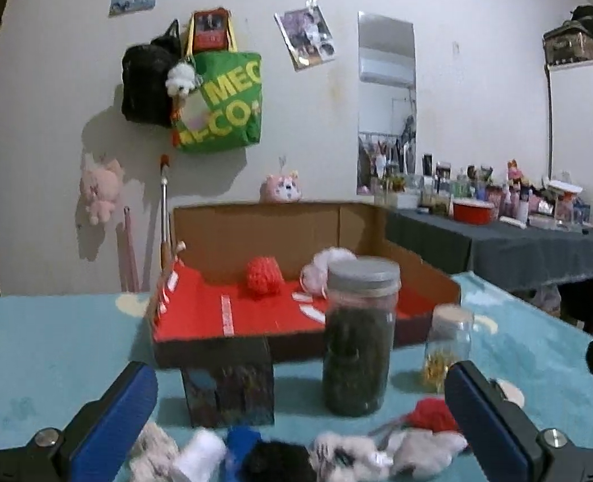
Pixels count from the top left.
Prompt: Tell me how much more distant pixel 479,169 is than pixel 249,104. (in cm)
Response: about 32 centimetres

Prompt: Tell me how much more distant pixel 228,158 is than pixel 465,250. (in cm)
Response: about 45 centimetres

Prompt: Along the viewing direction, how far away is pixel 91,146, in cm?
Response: about 123 centimetres

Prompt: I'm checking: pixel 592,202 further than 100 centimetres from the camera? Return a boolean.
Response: true

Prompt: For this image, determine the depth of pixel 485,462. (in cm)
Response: about 7 centimetres

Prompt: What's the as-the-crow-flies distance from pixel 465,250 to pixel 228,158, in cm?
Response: about 95 centimetres

